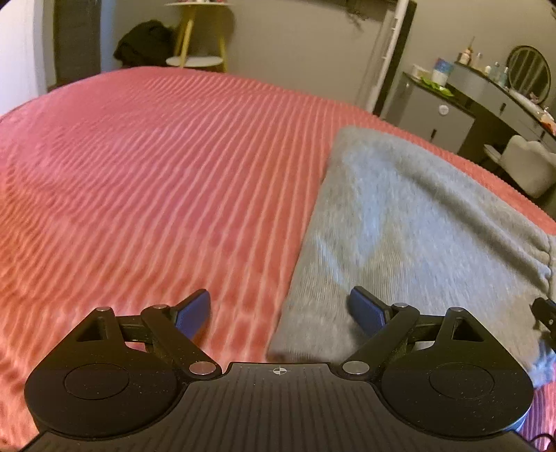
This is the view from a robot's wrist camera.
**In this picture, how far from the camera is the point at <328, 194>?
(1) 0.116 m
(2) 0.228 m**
2

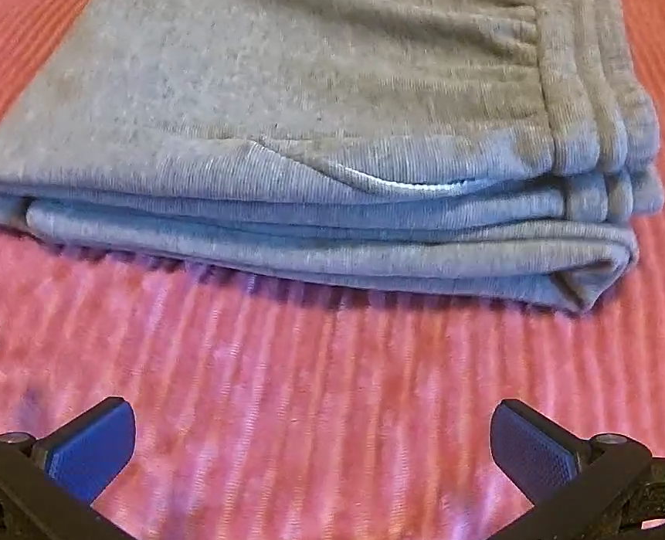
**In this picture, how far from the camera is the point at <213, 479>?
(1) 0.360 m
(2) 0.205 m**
2

